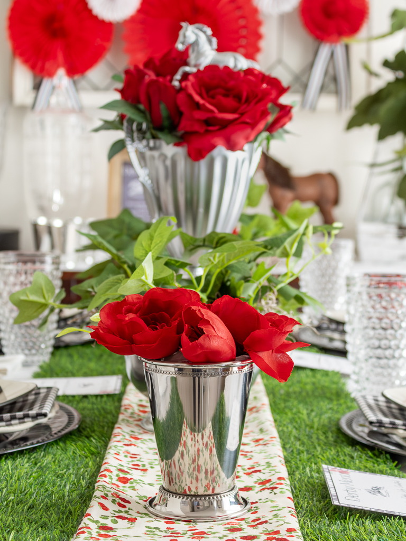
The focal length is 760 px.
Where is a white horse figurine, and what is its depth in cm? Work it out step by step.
Location: (205, 52)
Edge pixels: (176, 43), (260, 68)
Apparent size = sqrt((260 - 176)^2 + (68 - 43)^2) = 88 px
Real size: about 9.5 cm
Depth = focal length * real size / apparent size = 760 * 9.5 / 88 = 82.0 cm
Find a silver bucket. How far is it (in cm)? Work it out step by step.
Location: (197, 436)
Edge pixels: (197, 364), (199, 520)
Apparent size = sqrt((199 - 197)^2 + (520 - 364)^2) = 156 px
Real size: about 11.2 cm
Depth = focal length * real size / apparent size = 760 * 11.2 / 156 = 54.6 cm
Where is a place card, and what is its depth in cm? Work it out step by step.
Location: (82, 384)
Edge pixels: (25, 380), (120, 385)
Apparent size = sqrt((120 - 25)^2 + (385 - 380)^2) = 95 px
Real size: about 10.0 cm
Depth = focal length * real size / apparent size = 760 * 10.0 / 95 = 80.0 cm
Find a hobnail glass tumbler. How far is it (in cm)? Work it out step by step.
Location: (329, 276)
Edge pixels: (327, 314), (335, 239)
Apparent size = sqrt((335 - 327)^2 + (314 - 239)^2) = 75 px
Real size: about 10.8 cm
Depth = focal length * real size / apparent size = 760 * 10.8 / 75 = 109.4 cm
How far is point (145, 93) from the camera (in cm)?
78.2
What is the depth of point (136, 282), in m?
0.59
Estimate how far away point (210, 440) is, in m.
0.55
